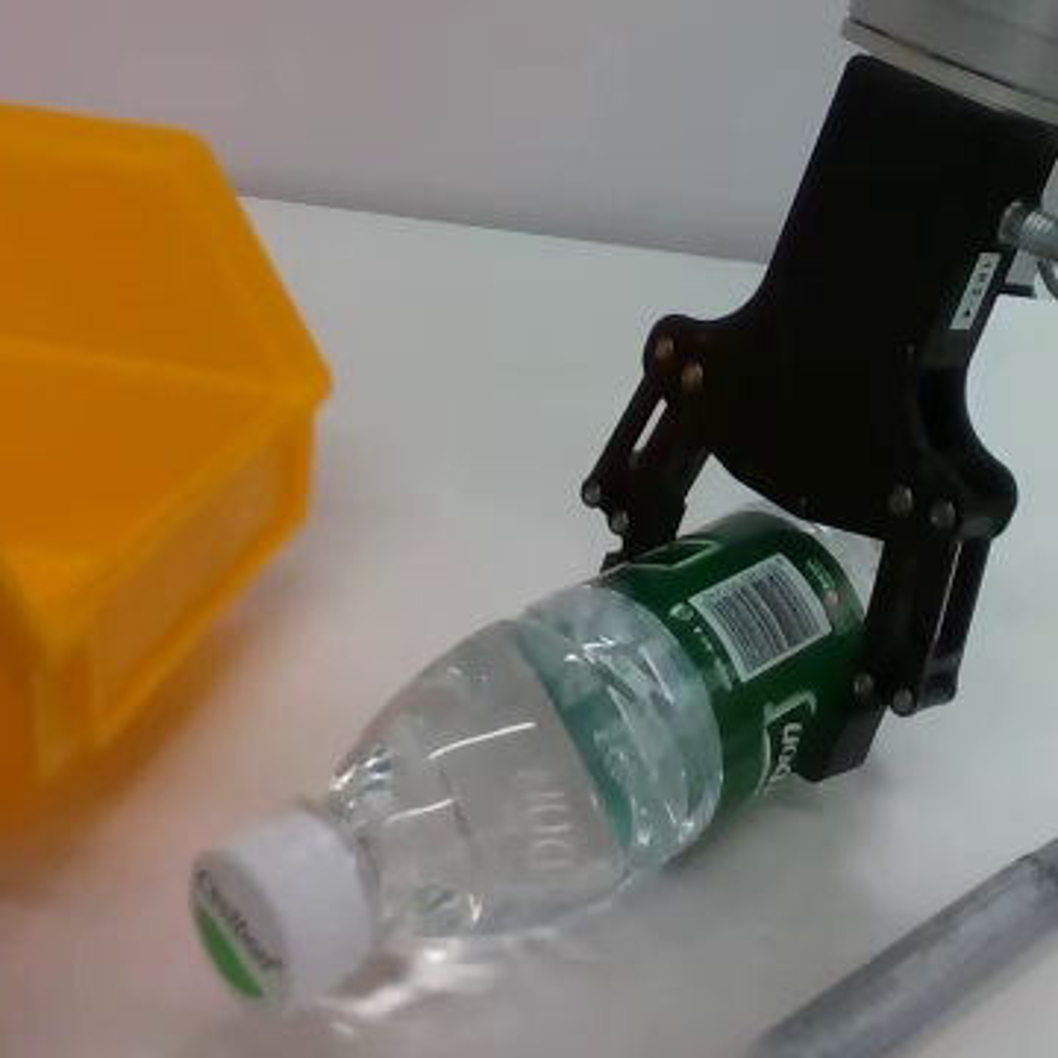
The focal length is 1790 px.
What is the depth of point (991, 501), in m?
0.367
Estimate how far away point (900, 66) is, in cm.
34.4
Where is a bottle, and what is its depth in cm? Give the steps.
Location: (562, 750)
Edges: (476, 637), (619, 883)
Span in pixels = sqrt((619 - 476)^2 + (883 - 637)^2) = 285 px
True span ≈ 5.3 cm
Depth = focal length * true span / span in pixels = 1790 * 5.3 / 285 = 33.3 cm
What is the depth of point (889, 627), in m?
0.376
